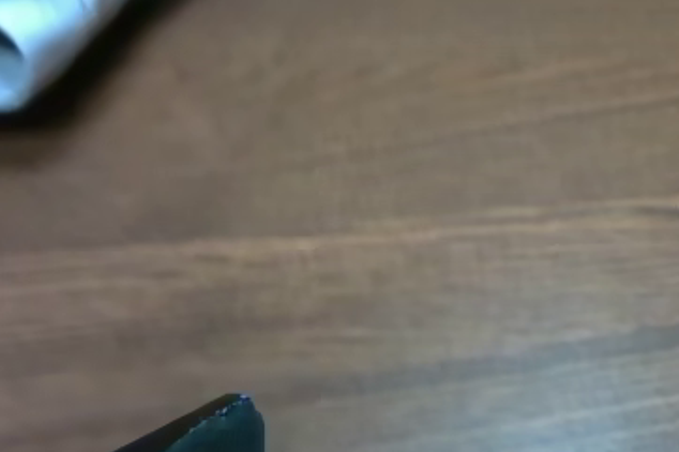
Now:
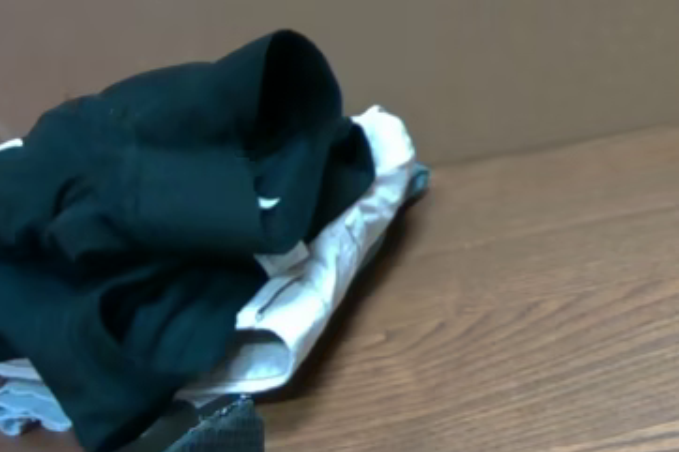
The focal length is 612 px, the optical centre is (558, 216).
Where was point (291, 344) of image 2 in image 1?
[27, 51]
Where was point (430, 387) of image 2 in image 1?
[234, 140]
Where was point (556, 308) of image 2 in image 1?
[399, 75]
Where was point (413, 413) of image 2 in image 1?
[210, 167]
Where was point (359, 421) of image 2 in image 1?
[134, 168]
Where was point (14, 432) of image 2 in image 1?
out of view
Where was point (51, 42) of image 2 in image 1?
out of view
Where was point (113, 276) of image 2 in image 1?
out of view
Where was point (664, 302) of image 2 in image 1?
[523, 87]
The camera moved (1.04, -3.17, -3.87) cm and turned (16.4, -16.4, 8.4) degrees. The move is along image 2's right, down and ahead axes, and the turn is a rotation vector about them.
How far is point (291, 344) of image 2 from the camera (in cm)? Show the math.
Same point in image 1: (27, 51)
Lens distortion: too large to triangulate
Estimated depth ≈ 31.2 cm
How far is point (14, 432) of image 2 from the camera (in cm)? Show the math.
Same point in image 1: out of view, so can't triangulate
Estimated depth ≈ 36.2 cm
